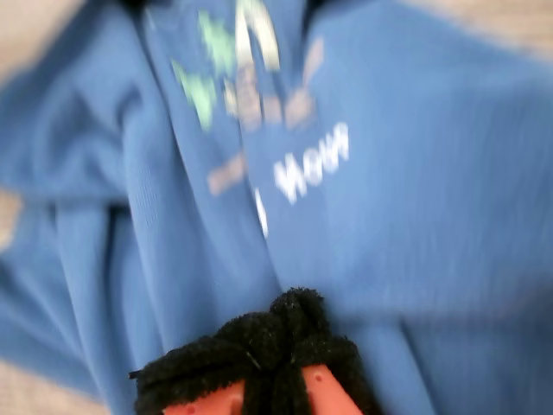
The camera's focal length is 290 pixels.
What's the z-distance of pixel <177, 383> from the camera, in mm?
70 millimetres

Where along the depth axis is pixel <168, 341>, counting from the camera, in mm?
102 millimetres

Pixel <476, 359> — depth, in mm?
89 millimetres

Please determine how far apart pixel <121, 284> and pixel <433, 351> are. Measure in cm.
11.2 centimetres

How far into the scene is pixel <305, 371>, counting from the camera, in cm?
7.5 centimetres

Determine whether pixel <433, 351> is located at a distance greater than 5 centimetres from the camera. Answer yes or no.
Yes

